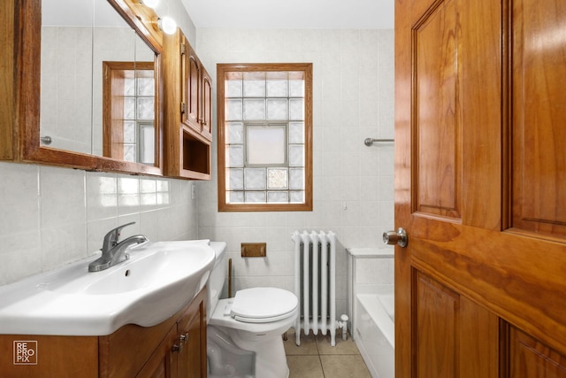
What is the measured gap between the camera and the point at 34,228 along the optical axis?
0.78m

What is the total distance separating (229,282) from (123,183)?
4.13ft

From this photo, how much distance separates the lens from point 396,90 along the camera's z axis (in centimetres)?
97

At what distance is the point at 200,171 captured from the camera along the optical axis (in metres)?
2.01

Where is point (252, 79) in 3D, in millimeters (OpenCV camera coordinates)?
(-262, -941, 2346)

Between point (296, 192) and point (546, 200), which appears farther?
point (296, 192)

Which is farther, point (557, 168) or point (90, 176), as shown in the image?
point (90, 176)

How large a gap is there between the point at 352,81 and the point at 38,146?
2098 millimetres

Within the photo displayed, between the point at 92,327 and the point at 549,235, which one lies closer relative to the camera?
the point at 549,235

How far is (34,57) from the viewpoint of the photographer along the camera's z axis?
66cm

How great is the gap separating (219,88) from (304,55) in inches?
29.3

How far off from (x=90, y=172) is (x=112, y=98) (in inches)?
11.6

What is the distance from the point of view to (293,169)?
2357 millimetres

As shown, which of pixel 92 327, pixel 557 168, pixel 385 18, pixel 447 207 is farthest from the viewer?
pixel 385 18

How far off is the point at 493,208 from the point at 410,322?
0.48m

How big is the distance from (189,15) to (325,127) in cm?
133

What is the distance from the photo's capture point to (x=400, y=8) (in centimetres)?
94

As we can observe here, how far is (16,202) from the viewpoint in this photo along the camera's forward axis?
73cm

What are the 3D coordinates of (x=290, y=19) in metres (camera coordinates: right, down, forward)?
(0.06, -1.31, 2.12)

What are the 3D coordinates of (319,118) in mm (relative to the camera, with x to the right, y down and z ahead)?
(299, -577, 2230)

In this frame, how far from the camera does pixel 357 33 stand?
2.23 m

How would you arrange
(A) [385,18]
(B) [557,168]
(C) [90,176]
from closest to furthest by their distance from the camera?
(B) [557,168]
(C) [90,176]
(A) [385,18]

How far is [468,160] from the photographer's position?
0.59 m
